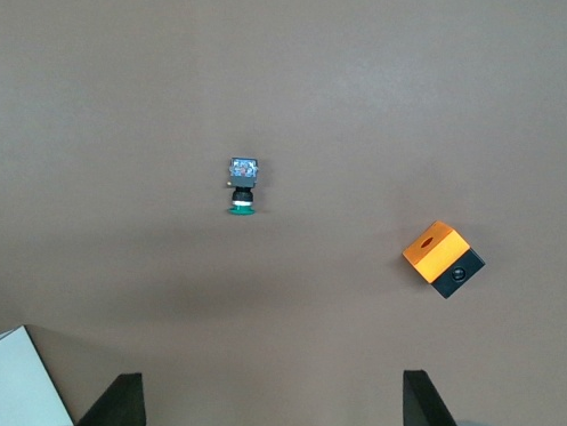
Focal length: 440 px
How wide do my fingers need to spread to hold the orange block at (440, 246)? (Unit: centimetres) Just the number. 7.1
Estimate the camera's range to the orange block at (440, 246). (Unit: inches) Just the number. 22.8
